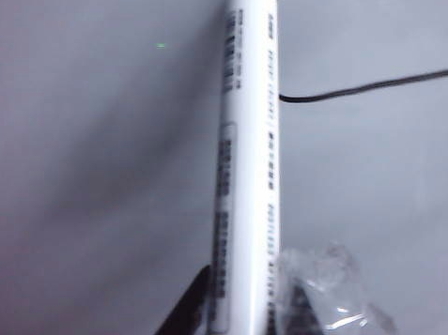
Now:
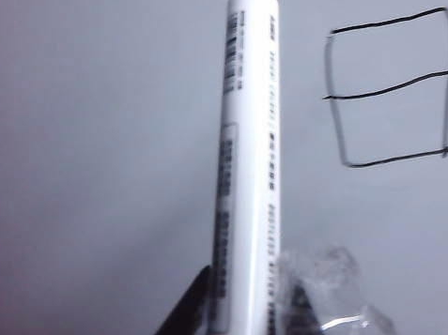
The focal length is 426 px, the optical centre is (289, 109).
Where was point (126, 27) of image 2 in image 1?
out of view
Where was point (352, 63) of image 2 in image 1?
out of view
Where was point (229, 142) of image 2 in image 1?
moved
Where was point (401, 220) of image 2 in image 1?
[382, 198]
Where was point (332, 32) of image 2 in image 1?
out of view
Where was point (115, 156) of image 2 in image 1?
out of view
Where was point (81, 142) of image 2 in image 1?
out of view
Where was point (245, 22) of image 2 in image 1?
moved
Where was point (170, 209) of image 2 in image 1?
out of view
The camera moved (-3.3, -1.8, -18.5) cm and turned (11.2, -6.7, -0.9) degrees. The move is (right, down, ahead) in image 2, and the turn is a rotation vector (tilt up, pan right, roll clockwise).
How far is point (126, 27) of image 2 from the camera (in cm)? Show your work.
In image 1: out of view, so can't triangulate
Depth ≈ 35.2 cm
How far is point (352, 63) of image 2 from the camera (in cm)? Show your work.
In image 1: out of view, so can't triangulate
Depth ≈ 31.0 cm
